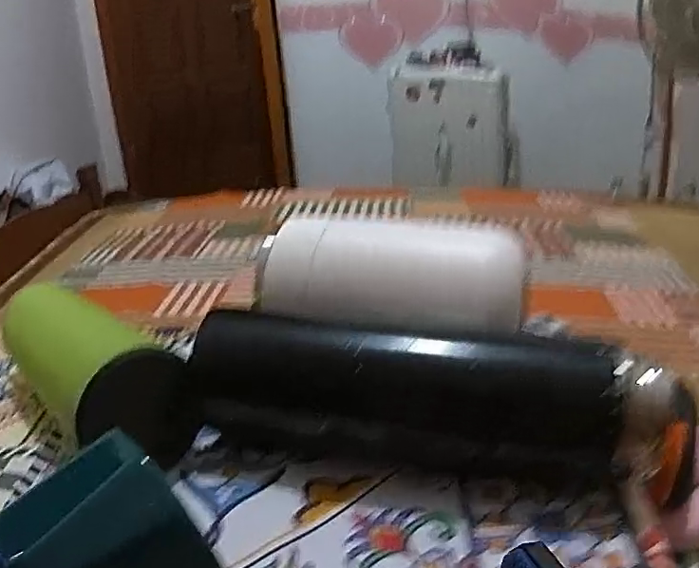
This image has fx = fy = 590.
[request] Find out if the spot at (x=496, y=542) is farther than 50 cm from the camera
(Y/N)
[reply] N
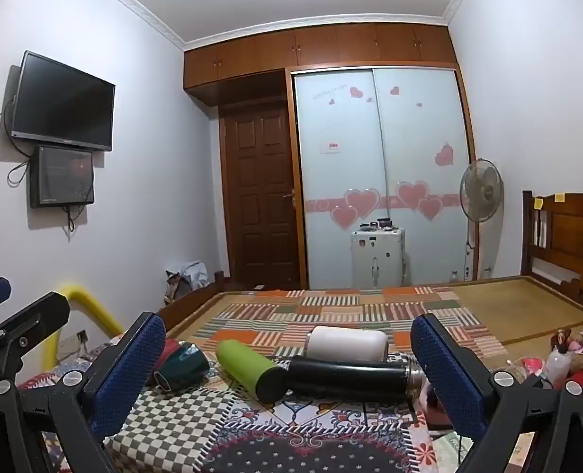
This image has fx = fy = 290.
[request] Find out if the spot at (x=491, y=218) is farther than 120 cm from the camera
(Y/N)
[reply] Y
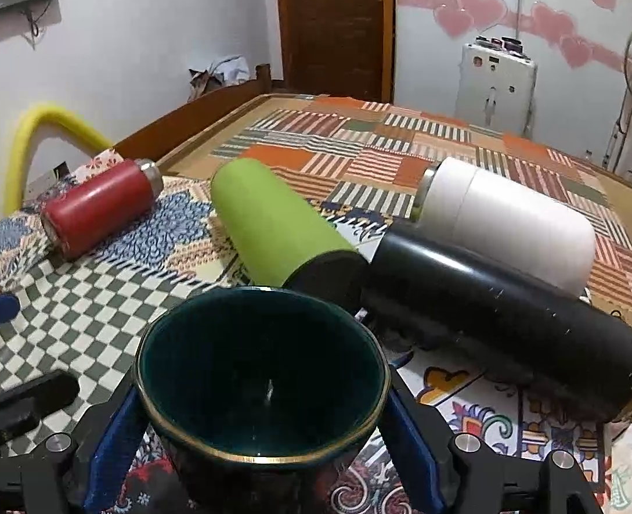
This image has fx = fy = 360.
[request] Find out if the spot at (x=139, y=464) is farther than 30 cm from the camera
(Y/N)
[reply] N
